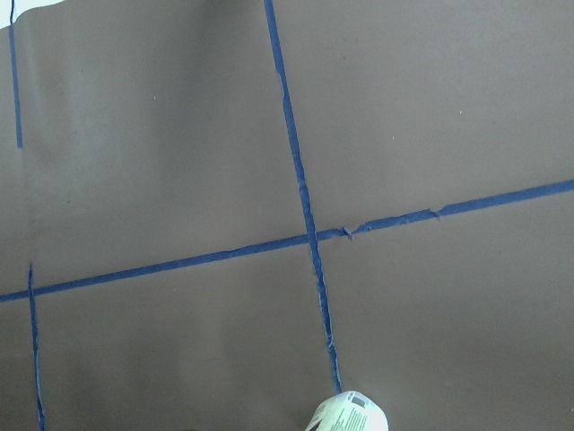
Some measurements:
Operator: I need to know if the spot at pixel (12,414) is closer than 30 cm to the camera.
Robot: no
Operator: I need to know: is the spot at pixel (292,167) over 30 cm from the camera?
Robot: yes
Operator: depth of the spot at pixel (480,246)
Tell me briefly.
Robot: That's 40.3 cm.
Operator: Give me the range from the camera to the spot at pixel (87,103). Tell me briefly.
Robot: It's 56.6 cm away.
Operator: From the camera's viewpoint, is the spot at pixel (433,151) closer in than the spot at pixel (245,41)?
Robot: yes
